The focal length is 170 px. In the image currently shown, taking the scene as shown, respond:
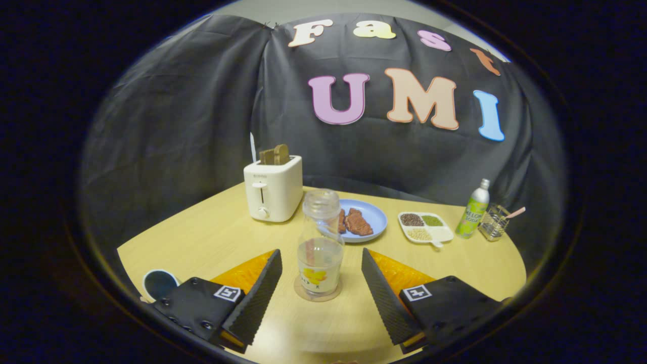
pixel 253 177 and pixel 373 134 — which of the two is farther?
pixel 373 134

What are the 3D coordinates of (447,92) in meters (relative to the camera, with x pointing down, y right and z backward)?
(-0.452, 0.493, -0.417)

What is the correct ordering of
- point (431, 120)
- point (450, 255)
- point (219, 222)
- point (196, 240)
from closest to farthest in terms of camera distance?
point (450, 255), point (196, 240), point (219, 222), point (431, 120)

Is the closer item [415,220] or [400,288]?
[400,288]

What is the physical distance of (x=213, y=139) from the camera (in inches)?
23.45

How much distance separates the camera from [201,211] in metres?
0.454

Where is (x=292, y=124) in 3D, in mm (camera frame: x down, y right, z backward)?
(-375, -173, -777)

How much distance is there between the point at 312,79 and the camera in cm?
62.6

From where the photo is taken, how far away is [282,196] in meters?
0.416

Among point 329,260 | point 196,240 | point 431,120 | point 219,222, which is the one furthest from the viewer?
point 431,120

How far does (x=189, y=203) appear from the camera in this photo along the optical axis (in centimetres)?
52.8

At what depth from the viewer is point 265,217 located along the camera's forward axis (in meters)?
0.418

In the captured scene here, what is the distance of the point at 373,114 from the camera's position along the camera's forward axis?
2.007ft

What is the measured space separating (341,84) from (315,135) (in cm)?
31.4

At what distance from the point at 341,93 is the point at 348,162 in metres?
0.377

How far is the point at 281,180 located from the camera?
39.7cm

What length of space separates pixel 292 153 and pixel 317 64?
1.840 ft

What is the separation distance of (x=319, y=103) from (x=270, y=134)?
34.1 cm

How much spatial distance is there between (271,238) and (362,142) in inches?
22.61

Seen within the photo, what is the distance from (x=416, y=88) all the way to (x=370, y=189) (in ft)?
1.912

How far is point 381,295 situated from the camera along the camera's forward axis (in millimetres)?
80

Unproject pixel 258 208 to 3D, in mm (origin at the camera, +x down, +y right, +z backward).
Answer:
(63, -186, -422)
